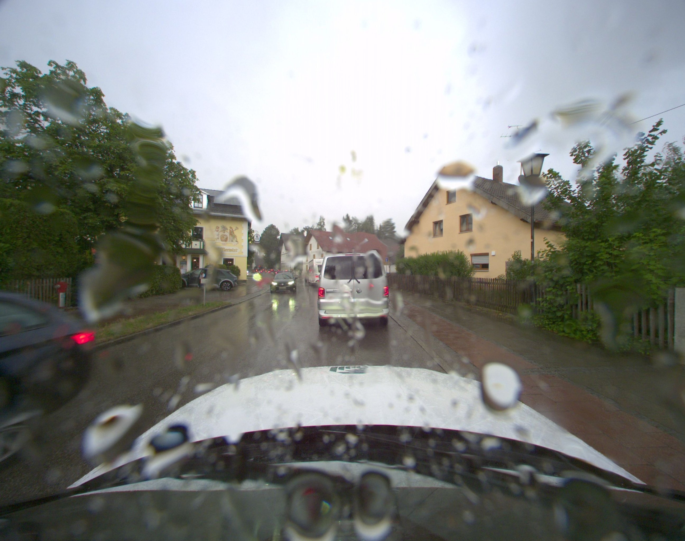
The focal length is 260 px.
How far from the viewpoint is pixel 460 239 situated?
57.9 feet

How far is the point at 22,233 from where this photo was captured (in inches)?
286

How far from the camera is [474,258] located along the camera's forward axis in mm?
16613

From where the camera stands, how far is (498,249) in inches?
593

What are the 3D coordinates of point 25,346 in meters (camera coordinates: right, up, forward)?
(-2.71, -0.64, 2.16)

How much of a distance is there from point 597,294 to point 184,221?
16.5 meters

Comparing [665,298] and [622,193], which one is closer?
[665,298]

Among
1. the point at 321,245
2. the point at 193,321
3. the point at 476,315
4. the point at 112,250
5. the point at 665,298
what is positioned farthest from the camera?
the point at 321,245

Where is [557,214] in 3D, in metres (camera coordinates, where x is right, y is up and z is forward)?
(4.67, 1.21, 5.71)

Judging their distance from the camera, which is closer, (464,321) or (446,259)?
(464,321)

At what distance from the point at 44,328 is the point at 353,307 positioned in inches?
195

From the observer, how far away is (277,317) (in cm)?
844

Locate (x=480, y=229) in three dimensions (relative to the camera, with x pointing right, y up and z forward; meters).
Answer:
(8.39, 2.47, 16.15)

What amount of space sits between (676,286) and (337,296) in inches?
239

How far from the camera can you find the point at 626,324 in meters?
4.42

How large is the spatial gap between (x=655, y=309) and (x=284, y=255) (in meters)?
77.6

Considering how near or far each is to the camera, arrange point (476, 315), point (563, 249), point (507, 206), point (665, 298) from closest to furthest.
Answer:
1. point (665, 298)
2. point (563, 249)
3. point (476, 315)
4. point (507, 206)

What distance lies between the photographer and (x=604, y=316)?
4593 mm

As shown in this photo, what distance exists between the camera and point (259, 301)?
13.0 m

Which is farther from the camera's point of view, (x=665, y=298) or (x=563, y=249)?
(x=563, y=249)

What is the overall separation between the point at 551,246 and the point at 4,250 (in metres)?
13.9

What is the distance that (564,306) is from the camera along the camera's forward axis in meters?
5.49

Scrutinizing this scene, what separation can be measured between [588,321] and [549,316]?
838 millimetres
